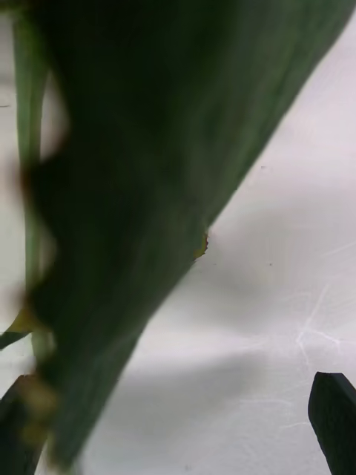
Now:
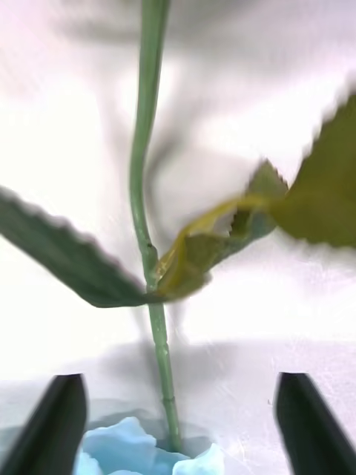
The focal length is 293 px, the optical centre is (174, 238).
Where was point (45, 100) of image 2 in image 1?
out of view
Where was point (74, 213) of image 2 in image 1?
out of view
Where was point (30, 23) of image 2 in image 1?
out of view
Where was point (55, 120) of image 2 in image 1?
out of view
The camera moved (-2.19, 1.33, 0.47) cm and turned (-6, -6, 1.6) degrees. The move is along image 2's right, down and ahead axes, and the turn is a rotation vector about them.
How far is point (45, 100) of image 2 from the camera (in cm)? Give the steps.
Match in image 1: out of view, so can't triangulate
Depth by eye: about 8.9 cm
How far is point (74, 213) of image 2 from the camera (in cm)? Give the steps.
Match in image 1: out of view, so can't triangulate
Depth by eye: about 10.3 cm
